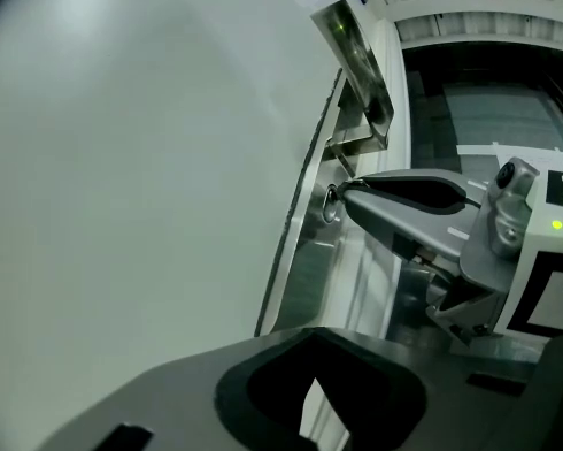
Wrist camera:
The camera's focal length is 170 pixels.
Input: Where along the depth axis is the spot at pixel x=369, y=211, counting from the camera? (in cm) Round it.
Output: 11
Input: How far away does the spot at pixel x=324, y=331 sit from the point where this was shot? (in cm) Round it.
Output: 9
Input: How far is the spot at pixel x=369, y=211 to the spot at pixel x=172, y=137? (in cm) Round it.
Output: 13
